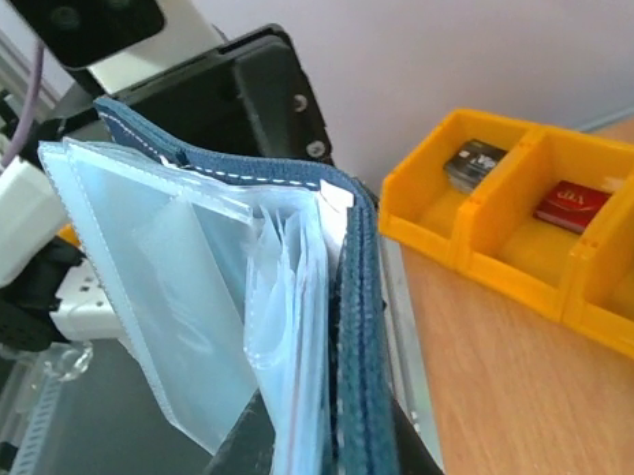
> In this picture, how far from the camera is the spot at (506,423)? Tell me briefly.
Somewhere near 47.0 cm.
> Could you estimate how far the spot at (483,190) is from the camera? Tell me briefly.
It's roughly 54.3 cm from the lens.
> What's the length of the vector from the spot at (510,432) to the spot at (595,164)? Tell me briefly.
About 27.7 cm.
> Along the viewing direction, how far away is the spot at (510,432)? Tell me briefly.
About 46.4 cm from the camera.
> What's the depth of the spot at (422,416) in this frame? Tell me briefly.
About 50.8 cm from the camera.
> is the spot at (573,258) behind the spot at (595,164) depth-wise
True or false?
False
